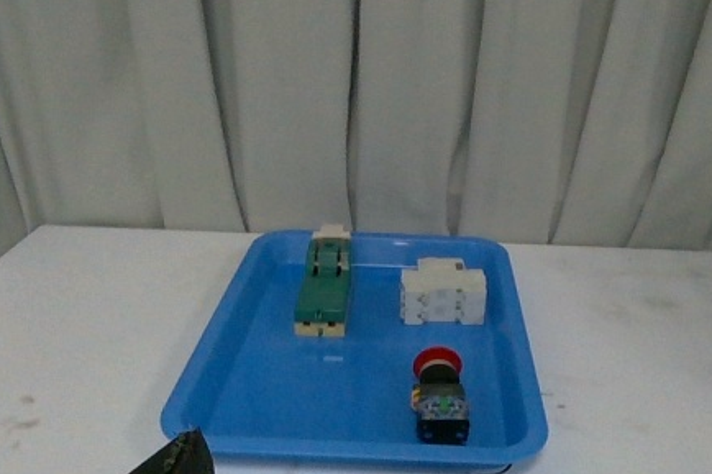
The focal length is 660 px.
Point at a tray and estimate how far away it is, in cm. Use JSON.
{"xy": [266, 391], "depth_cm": 51.4}
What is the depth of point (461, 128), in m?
0.67
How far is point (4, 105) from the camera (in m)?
0.66
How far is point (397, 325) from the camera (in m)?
0.60
